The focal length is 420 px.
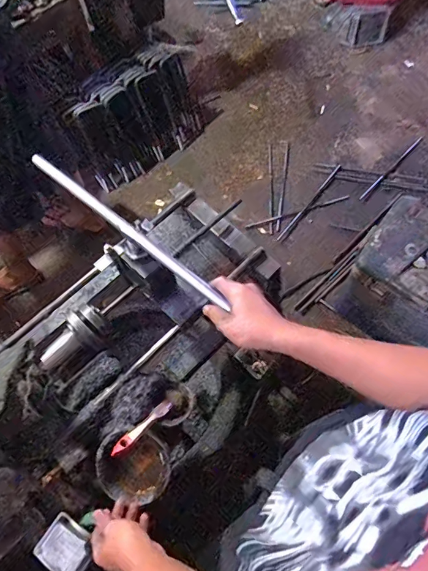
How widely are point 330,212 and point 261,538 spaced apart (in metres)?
1.422

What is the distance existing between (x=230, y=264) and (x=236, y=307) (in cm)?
36.0

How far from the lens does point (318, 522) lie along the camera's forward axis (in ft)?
1.163

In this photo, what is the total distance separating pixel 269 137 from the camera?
75.21 inches

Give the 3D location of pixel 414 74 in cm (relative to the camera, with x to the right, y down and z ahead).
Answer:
(93.2, -98.0, 188.5)

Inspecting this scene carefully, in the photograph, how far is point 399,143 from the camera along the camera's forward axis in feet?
5.744

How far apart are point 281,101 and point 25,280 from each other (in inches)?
55.40

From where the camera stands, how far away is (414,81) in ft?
6.230

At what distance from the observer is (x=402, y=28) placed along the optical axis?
6.904ft

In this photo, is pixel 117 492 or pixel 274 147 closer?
pixel 117 492

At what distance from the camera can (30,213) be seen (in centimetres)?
160.4

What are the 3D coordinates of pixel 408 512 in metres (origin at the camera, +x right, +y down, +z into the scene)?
(0.135, 0.158, 0.290)

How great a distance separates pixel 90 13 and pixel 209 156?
0.678 meters

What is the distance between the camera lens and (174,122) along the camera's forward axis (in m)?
1.821

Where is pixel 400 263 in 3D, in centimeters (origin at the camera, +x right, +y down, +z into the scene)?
(53.2, -6.3, 117.1)

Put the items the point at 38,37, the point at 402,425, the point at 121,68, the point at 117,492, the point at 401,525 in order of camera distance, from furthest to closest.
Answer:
the point at 121,68 > the point at 38,37 > the point at 117,492 > the point at 402,425 > the point at 401,525

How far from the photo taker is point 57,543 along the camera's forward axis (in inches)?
27.53

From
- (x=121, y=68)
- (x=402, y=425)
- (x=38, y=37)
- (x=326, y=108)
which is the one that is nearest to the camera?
(x=402, y=425)

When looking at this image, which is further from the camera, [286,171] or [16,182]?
[286,171]

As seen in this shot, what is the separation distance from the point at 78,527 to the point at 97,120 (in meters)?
1.435

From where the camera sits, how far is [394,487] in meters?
0.320

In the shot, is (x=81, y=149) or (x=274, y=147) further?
(x=274, y=147)

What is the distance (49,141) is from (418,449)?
166.5 cm
